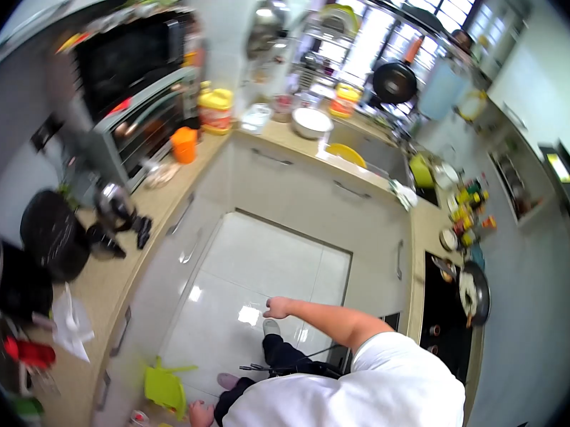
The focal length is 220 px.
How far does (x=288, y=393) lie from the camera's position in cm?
27.1

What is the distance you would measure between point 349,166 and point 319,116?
0.980 ft

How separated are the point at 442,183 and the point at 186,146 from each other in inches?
56.66

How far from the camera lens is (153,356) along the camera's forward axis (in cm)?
84.4

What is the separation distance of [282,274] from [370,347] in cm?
124.1

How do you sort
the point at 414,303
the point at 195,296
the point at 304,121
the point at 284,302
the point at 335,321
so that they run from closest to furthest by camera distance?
1. the point at 335,321
2. the point at 284,302
3. the point at 414,303
4. the point at 304,121
5. the point at 195,296

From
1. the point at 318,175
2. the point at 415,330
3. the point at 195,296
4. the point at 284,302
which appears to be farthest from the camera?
the point at 195,296

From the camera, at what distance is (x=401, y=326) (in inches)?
27.83

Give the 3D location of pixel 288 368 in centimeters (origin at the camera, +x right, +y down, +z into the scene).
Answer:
(1.0, 41.9, 48.4)

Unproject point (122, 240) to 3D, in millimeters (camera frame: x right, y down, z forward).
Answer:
(-544, 93, 582)

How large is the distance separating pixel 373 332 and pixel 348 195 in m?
0.90

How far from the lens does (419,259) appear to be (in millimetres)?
826

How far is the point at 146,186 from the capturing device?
69.6 centimetres

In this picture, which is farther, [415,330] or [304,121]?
[304,121]

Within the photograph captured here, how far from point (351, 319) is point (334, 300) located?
1134 mm

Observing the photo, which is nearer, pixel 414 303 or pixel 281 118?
pixel 414 303

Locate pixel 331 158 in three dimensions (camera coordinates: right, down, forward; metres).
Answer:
(0.234, -0.277, 1.072)

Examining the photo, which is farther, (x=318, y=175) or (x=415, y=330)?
(x=318, y=175)

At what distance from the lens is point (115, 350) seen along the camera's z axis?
0.46m

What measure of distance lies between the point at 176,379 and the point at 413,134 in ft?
6.93

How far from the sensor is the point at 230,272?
1.43m

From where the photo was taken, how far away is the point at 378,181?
3.342ft

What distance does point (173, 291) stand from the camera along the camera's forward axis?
1.01 metres
